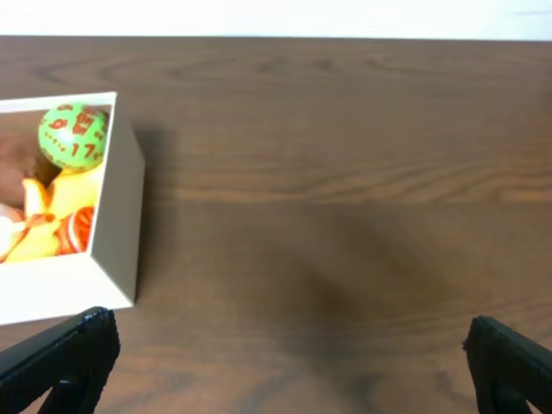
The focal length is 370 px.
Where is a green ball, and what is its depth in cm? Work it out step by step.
Pixel: (74, 127)
Edges: (69, 168), (75, 103)
Apparent size = sqrt((75 - 69)^2 + (168 - 103)^2) = 65 px
Real size ≈ 6.1 cm
Distance from the camera = focal length * real size / apparent size = 370 * 6.1 / 65 = 34.7 cm
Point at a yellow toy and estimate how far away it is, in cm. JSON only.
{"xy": [51, 205], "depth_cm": 33.1}
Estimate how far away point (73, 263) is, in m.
0.265
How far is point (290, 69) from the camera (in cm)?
57.1
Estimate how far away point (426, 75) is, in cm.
57.3
